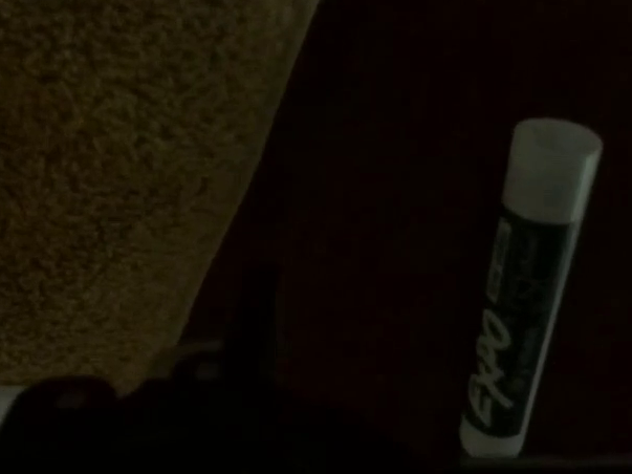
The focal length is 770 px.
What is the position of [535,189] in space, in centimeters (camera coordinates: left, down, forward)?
(-4.6, -1.0, 15.8)

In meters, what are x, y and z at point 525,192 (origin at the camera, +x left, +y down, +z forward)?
(-0.044, -0.009, 0.159)

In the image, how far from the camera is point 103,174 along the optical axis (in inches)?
6.17

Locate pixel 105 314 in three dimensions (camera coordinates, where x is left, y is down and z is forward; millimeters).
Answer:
(47, 17, 176)

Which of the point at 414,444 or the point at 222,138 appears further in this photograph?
the point at 414,444

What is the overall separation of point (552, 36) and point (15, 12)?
0.339 ft

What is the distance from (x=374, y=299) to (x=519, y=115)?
0.186 ft

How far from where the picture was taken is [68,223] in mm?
162

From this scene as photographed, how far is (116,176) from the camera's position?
157 millimetres

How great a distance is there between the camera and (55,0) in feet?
0.45

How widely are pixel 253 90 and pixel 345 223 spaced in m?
0.04

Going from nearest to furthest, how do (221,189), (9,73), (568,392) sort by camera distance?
(9,73)
(221,189)
(568,392)

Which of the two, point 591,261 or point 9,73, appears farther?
point 591,261

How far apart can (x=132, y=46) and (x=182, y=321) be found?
72mm

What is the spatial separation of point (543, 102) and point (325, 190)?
51 millimetres

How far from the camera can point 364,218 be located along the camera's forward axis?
17.5 cm

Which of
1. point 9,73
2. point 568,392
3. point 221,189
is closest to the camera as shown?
point 9,73

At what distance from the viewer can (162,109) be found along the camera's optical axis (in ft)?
0.49

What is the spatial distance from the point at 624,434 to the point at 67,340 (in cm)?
15.2

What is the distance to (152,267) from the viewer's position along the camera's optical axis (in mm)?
172

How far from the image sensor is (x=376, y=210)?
17.4 centimetres

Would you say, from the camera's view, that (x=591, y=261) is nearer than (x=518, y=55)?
No

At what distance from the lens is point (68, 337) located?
0.584 ft
